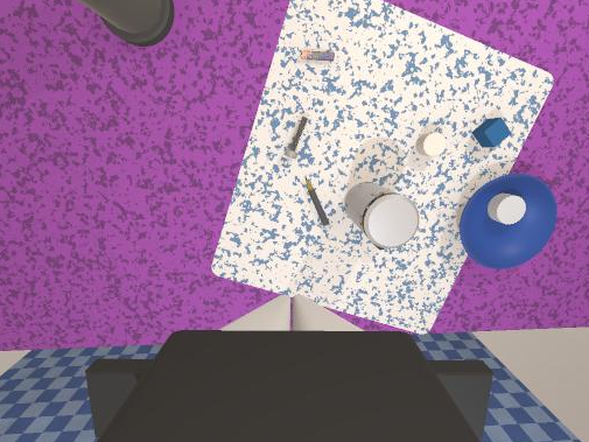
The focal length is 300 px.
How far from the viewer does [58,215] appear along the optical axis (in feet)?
1.50

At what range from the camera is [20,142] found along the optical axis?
0.43 m

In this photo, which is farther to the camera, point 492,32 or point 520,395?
point 520,395

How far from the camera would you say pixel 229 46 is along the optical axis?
410 millimetres

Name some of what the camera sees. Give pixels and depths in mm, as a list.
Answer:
- bowl [506,239]: 490 mm
- can [381,215]: 349 mm
- battery [317,55]: 407 mm
- pen [317,205]: 458 mm
- cylinder [430,145]: 427 mm
- block [491,132]: 424 mm

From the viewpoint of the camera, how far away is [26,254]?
18.45 inches

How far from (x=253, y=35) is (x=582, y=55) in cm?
46.5

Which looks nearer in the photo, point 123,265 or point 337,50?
point 337,50

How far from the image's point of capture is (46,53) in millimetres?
403

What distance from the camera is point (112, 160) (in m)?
0.44

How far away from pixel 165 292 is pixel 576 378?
2168mm

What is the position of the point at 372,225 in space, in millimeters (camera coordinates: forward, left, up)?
(352, -91, -6)

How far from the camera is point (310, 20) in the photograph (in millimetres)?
406

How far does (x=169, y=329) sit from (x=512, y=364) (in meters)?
1.80

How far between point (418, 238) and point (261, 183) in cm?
26.4

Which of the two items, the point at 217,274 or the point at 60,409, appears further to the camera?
the point at 60,409

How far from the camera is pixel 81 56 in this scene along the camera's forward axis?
40.5cm

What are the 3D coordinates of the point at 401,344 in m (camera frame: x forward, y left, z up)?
(0.072, -0.026, -0.029)
